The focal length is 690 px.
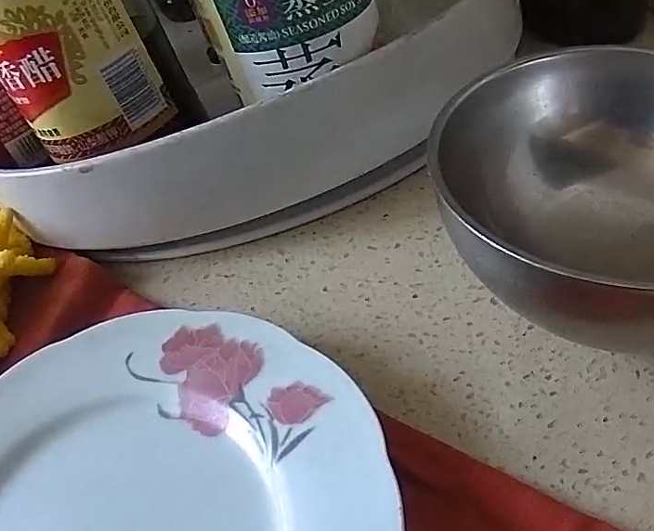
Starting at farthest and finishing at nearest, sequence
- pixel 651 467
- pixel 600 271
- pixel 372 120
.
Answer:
pixel 372 120, pixel 600 271, pixel 651 467

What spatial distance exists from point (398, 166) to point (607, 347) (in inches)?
5.04

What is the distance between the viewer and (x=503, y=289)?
17.3 cm

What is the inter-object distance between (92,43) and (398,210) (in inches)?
5.06

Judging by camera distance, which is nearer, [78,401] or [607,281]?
[607,281]

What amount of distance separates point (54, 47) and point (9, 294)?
0.12m

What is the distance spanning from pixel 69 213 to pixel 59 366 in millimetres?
65

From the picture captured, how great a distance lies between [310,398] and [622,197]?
11.4 centimetres

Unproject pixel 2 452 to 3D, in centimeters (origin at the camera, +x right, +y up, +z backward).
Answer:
(-11.1, -6.0, -21.0)

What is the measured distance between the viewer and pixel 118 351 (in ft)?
0.74

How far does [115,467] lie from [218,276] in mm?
90

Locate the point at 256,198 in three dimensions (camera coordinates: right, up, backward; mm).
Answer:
(-25, 25, -253)

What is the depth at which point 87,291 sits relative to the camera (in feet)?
0.87

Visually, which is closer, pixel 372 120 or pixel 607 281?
pixel 607 281

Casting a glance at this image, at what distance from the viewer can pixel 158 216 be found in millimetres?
255

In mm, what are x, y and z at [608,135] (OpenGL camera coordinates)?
(90, 45, -210)

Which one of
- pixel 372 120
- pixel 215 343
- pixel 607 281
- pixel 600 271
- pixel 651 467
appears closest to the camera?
pixel 607 281

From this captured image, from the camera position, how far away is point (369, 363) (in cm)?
21.5

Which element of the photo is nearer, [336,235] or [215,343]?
[215,343]

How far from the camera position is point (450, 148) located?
0.657 ft

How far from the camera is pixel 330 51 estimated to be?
23.0 centimetres

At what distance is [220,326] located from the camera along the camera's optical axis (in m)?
0.22

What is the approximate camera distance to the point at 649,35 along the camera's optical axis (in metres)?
0.33
